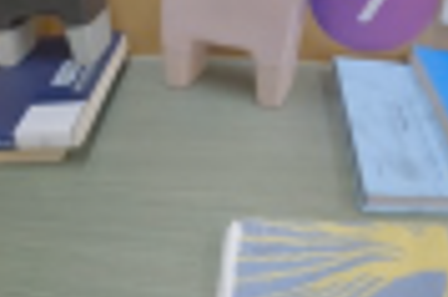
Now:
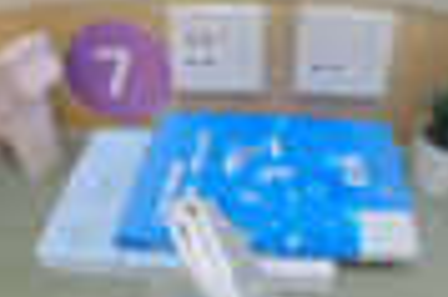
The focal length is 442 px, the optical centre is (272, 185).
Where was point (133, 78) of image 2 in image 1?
[393, 3]
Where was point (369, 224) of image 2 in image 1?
out of view
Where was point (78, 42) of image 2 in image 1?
out of view
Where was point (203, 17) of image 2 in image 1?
out of view
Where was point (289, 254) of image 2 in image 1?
out of view
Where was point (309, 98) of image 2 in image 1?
out of view
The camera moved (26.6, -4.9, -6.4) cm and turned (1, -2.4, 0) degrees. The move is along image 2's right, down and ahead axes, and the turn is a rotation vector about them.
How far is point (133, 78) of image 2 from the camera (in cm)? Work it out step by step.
Match in image 1: (393, 3)
Lens distortion: too large to triangulate
Depth ≈ 42.3 cm
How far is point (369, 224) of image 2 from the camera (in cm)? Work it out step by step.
Match in image 1: out of view, so can't triangulate
Depth ≈ 34.8 cm
